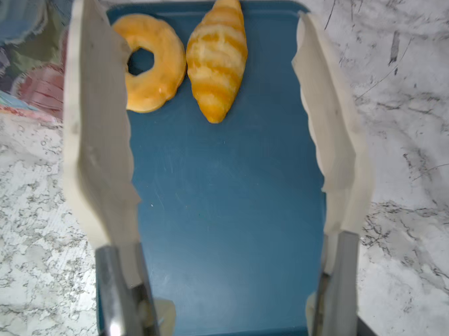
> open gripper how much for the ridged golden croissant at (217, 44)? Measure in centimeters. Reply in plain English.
To fit around the ridged golden croissant at (217, 44), the fingers should spread 6.5 centimeters.
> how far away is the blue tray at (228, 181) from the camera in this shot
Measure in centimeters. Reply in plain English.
Measured from the camera, the blue tray at (228, 181) is 26.3 centimeters away.
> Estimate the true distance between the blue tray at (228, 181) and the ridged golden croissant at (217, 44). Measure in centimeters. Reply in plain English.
The real-world distance between the blue tray at (228, 181) and the ridged golden croissant at (217, 44) is approximately 13.6 centimeters.
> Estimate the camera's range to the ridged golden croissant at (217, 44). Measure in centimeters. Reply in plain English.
The range from the camera to the ridged golden croissant at (217, 44) is 22.8 centimeters.
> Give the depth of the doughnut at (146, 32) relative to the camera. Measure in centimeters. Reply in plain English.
The doughnut at (146, 32) sits 24.9 centimeters from the camera.
